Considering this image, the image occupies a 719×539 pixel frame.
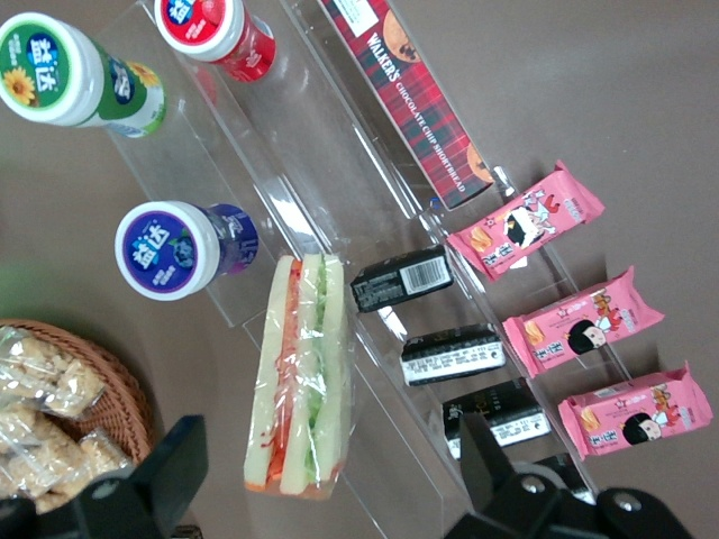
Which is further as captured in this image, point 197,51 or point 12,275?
point 12,275

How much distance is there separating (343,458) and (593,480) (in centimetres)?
35.5

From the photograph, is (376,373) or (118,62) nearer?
(118,62)

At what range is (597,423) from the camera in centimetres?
38.3

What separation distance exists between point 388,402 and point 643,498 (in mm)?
402

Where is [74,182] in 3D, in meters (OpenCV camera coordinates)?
(-0.329, -0.100, 0.487)

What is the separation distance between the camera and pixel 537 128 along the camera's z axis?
415mm

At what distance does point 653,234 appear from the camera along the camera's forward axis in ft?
1.361

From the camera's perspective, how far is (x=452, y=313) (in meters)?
0.447

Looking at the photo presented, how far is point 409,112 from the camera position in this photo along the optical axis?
32.1 centimetres

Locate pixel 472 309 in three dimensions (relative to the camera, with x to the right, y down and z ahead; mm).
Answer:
(111, 40, 444)

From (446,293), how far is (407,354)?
13.9cm

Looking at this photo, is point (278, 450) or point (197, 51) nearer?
point (278, 450)

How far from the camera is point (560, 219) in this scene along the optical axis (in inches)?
14.19

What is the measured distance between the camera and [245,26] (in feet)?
0.953

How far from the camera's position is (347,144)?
0.432m

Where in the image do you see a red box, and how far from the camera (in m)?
(408, 98), 0.319 m

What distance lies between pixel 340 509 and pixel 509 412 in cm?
29.1
